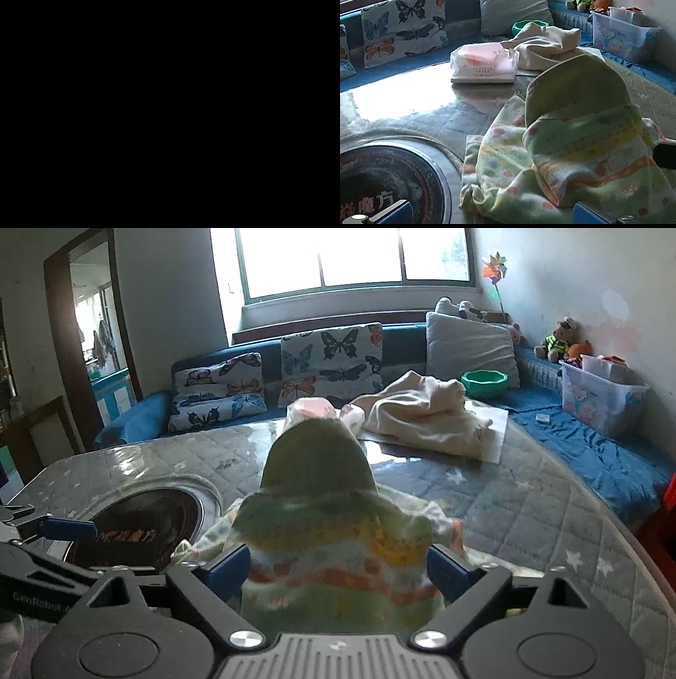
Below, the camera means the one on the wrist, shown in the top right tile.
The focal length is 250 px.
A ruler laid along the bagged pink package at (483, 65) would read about 5.1 inches.
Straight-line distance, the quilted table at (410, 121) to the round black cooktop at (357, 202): 6.4 inches.
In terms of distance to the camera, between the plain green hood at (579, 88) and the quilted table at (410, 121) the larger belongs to the quilted table.
